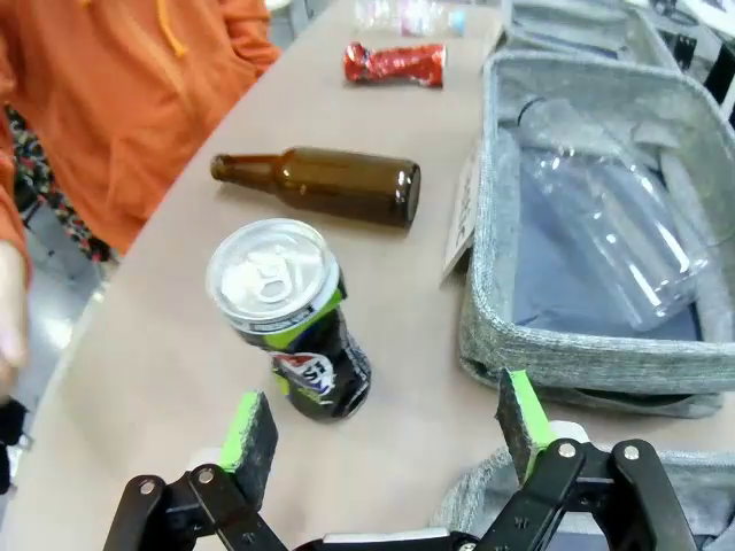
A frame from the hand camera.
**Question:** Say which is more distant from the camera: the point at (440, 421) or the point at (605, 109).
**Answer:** The point at (605, 109)

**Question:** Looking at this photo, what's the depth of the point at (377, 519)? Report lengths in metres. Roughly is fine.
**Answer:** 0.22 m

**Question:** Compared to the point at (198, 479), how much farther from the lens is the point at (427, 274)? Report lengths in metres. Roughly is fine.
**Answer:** 0.23 m

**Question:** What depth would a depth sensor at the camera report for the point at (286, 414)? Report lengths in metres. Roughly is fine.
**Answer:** 0.26 m

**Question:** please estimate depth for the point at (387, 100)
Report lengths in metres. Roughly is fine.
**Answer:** 0.45 m

